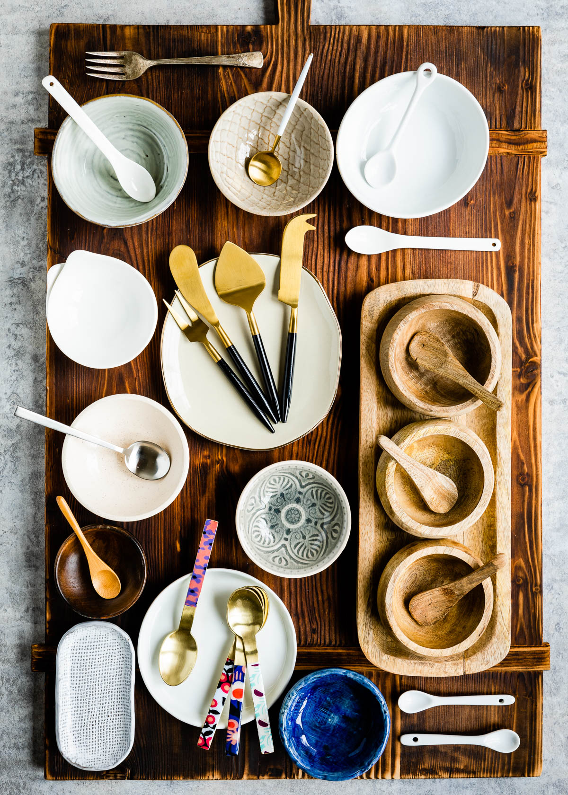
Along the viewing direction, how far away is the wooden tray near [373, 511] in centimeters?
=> 57.0 cm.
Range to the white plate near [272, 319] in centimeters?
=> 58.0 cm.
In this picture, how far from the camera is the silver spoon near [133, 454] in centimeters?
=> 56.5 cm.
